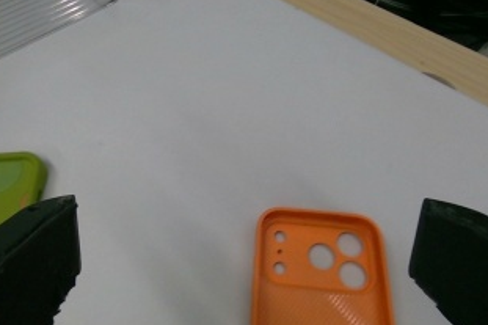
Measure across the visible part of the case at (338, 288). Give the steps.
Real span ≈ 7.7 cm
Opposite edges: (253, 288), (388, 288)
Apparent span = 388 − 253 = 135 px
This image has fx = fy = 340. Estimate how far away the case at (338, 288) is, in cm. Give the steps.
Depth = focal length × real span / apparent span = 340 × 7.7 / 135 = 19.4 cm
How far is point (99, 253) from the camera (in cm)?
21.3
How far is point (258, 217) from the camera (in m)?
0.223
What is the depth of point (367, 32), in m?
0.359
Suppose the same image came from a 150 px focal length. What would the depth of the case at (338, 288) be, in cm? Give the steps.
Depth = focal length × real span / apparent span = 150 × 7.7 / 135 = 8.6 cm
